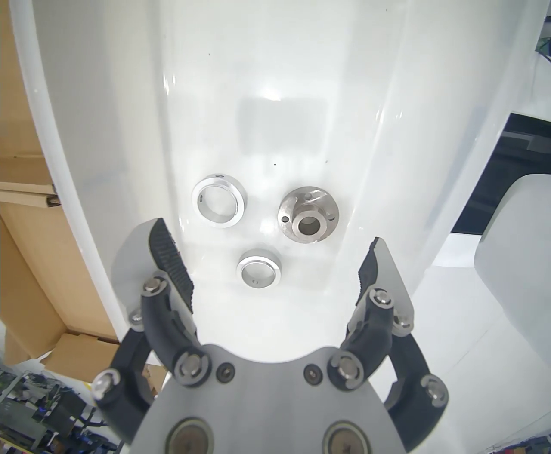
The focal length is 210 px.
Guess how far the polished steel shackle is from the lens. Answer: No polished steel shackle in view, so I can't say.
Taking 5 centimetres as the threshold, is point (x=469, y=35) beyond it from the camera? Yes or no? Answer: yes
depth of the flanged hub Answer: about 17.7 centimetres
Measure the straight-line distance from point (x=427, y=428) to point (x=391, y=194). Answer: about 17.0 centimetres
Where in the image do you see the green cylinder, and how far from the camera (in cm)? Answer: This image doesn't seem to have a green cylinder in it.
